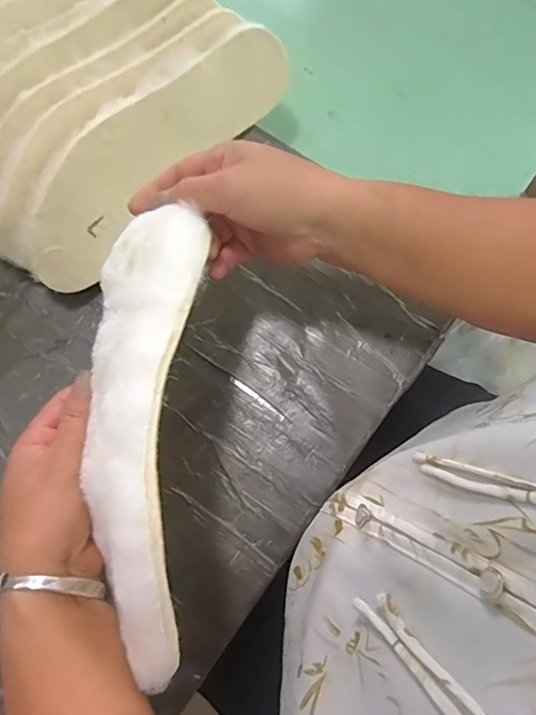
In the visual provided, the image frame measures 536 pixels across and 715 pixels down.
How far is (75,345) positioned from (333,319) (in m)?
0.224

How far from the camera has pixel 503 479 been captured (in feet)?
0.783

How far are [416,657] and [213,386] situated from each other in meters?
0.257

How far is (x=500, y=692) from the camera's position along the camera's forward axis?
0.641 feet

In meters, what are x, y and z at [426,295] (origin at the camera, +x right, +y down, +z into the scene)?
(0.107, -0.041, 0.340)

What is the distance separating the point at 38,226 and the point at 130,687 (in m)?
0.314

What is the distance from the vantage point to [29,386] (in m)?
0.433

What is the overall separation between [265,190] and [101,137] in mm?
170

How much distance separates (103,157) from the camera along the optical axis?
398 mm

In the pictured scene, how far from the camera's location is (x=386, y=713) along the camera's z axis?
213mm

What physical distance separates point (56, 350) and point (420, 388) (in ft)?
1.191

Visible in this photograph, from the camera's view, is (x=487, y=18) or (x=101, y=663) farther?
(x=487, y=18)

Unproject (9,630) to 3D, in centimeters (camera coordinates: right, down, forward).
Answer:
(-13.2, 13.9, 25.8)

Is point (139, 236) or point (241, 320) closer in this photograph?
point (139, 236)

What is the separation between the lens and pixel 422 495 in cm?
27.4

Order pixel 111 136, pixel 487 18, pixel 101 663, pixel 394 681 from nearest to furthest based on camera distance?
pixel 394 681
pixel 101 663
pixel 111 136
pixel 487 18

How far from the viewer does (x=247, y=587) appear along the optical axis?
1.274ft

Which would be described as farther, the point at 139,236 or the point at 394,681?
the point at 139,236

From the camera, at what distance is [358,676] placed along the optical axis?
0.782ft

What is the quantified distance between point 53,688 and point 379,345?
31.7cm

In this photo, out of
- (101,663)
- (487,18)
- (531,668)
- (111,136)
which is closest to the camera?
(531,668)

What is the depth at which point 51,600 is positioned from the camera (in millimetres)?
266

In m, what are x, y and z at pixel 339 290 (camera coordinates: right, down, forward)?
(0.061, -0.057, 0.432)
